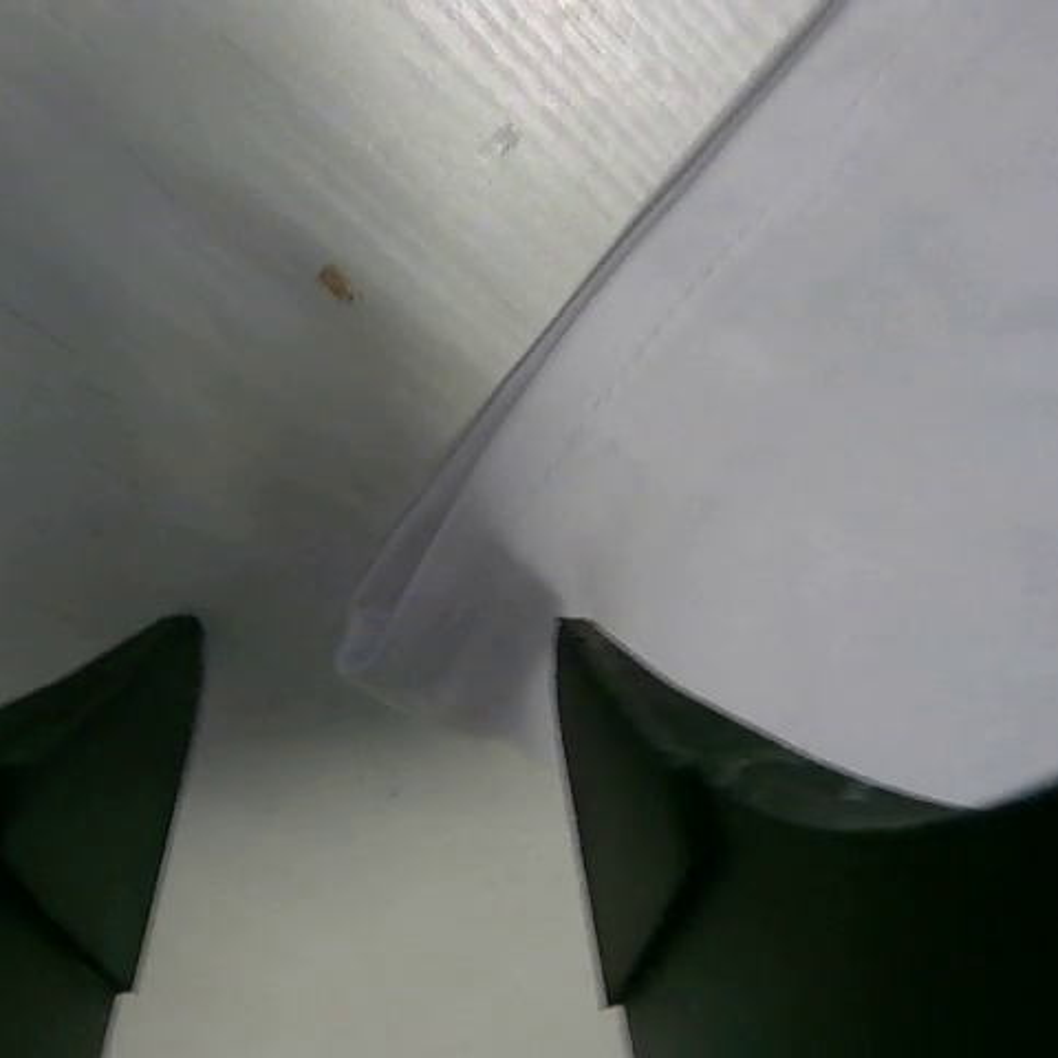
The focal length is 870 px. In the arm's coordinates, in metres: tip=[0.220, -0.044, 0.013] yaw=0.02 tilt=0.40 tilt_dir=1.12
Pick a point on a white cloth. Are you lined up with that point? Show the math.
White cloth: pixel (810, 452)
Where the gripper would land: (369, 618)
Gap right in the image ≈ 0.077 m
Gap up in the image ≈ 0.026 m
Image right, in the arm's axes = (cos(yaw), sin(yaw)) = (cos(0.02), sin(0.02)) = (1.000, 0.020)
Image up, in the arm's axes = (-sin(yaw), cos(yaw)) = (-0.020, 1.000)
Move = gap right · image right + gap up · image up = 0.077 · (1.000, 0.020) + 0.026 · (-0.020, 1.000) = (0.076, 0.028) m
Goal = tip + move = (0.220, -0.044) + (0.076, 0.028) = (0.296, -0.016) m
Distance to move = √(0.076² + 0.028²) = 0.081 m
Lined up (within 0.02 m)? 0.081 ≥ 0.02, so no
